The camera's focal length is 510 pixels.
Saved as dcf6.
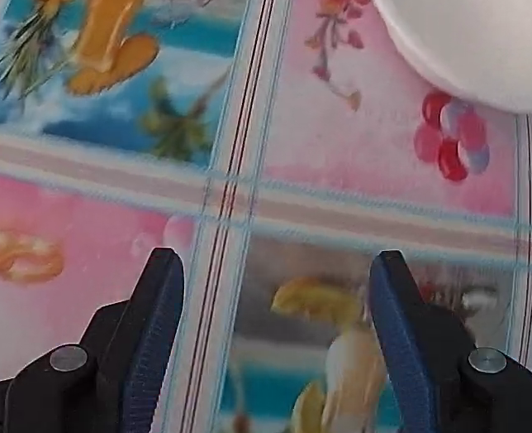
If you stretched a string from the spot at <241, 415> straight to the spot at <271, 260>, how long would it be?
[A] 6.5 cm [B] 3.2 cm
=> [A] 6.5 cm
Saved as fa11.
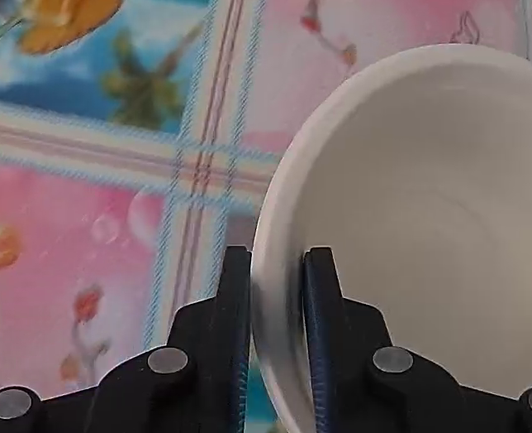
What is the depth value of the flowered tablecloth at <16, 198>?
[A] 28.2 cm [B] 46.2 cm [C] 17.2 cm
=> [C] 17.2 cm
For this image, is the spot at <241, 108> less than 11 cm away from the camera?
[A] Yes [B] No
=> [B] No
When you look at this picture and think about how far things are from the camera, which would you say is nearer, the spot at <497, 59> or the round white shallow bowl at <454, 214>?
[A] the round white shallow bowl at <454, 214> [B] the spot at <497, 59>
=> [B] the spot at <497, 59>
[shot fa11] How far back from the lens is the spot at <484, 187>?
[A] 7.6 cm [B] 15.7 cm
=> [B] 15.7 cm
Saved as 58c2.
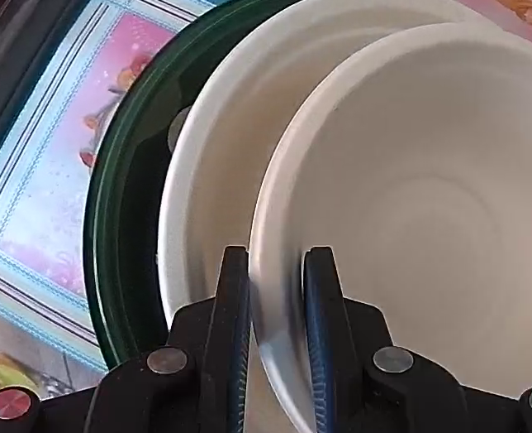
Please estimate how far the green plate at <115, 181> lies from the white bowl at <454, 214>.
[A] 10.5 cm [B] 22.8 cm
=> [A] 10.5 cm
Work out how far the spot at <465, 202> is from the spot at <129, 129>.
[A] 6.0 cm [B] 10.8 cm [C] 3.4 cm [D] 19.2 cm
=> [B] 10.8 cm
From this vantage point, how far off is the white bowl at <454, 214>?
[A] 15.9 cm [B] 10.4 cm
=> [A] 15.9 cm
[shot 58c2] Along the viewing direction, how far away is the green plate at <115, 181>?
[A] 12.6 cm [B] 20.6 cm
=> [A] 12.6 cm
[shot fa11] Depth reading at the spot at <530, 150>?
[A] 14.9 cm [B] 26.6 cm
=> [A] 14.9 cm
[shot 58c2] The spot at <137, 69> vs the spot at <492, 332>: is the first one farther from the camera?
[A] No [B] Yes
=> [B] Yes
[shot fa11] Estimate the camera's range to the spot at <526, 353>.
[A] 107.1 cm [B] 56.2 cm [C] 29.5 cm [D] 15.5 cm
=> [D] 15.5 cm
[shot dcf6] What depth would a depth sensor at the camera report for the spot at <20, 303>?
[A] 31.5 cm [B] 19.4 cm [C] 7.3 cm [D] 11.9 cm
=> [B] 19.4 cm
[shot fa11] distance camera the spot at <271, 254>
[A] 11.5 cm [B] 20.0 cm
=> [A] 11.5 cm
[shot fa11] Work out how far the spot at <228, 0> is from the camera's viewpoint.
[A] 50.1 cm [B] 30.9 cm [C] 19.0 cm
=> [C] 19.0 cm
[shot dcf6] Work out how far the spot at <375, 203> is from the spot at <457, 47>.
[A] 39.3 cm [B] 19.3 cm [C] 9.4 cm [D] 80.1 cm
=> [C] 9.4 cm
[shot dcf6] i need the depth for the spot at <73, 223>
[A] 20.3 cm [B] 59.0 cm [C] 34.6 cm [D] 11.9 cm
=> [A] 20.3 cm
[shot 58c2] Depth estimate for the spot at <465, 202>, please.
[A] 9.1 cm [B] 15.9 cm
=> [B] 15.9 cm
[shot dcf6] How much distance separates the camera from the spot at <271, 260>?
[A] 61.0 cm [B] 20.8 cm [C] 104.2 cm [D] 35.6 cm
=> [B] 20.8 cm
